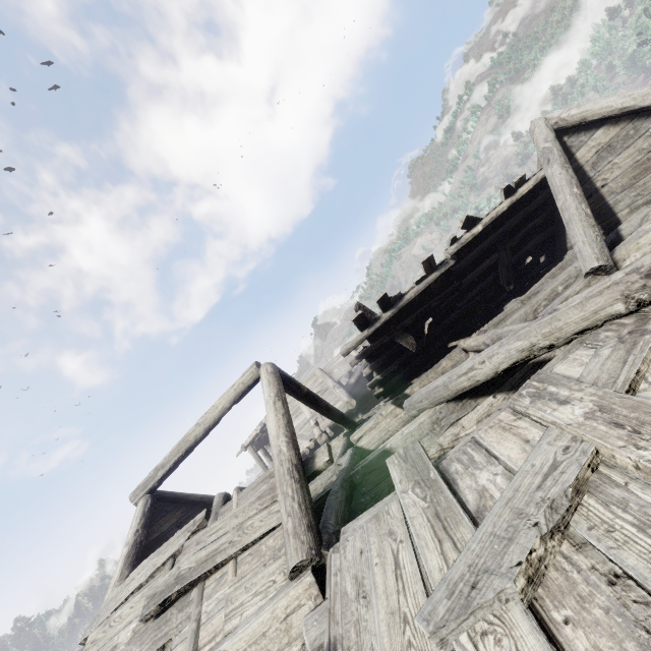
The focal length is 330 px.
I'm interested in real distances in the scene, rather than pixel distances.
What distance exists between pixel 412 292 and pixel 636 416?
6.94 metres

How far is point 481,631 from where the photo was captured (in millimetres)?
1835

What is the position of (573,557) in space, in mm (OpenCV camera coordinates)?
(1417, 1330, 1862)

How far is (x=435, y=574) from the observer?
2336 millimetres

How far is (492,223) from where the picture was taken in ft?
29.6

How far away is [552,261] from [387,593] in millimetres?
12299

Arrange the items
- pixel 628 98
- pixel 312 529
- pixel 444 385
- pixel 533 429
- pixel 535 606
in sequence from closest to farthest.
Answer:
pixel 535 606 → pixel 533 429 → pixel 312 529 → pixel 444 385 → pixel 628 98

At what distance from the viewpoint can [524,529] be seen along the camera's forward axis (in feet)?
6.78

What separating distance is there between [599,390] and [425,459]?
5.70 feet

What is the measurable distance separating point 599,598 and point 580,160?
31.8ft

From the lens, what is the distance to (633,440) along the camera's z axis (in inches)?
80.7

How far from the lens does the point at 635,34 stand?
4881 cm

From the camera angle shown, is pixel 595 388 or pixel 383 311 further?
pixel 383 311

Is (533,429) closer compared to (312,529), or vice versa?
(533,429)

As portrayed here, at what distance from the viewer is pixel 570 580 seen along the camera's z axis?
179 cm

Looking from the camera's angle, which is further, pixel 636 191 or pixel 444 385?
pixel 636 191

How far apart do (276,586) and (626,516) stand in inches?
141

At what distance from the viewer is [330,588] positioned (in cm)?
310

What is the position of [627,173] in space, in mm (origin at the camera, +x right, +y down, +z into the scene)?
(6768, -3413, 7305)

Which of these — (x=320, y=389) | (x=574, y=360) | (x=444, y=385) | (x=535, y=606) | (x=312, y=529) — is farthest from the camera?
(x=320, y=389)

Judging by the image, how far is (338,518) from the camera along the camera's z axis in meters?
4.55

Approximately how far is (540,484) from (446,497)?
850 mm

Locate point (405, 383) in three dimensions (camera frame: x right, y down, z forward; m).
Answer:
(2.87, 2.10, 11.68)
